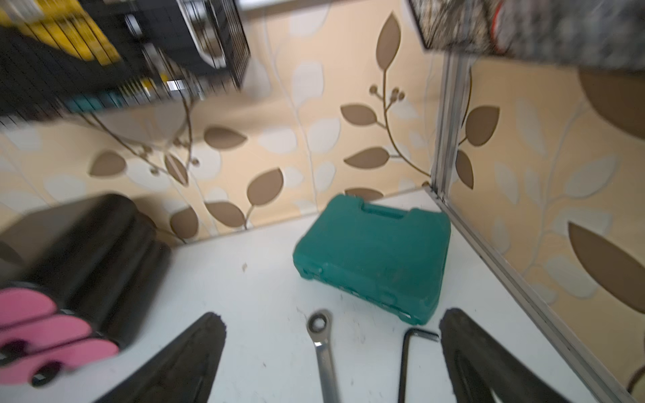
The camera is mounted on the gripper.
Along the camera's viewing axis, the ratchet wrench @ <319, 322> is 35.5cm out.
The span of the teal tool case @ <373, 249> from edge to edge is 24.0cm.
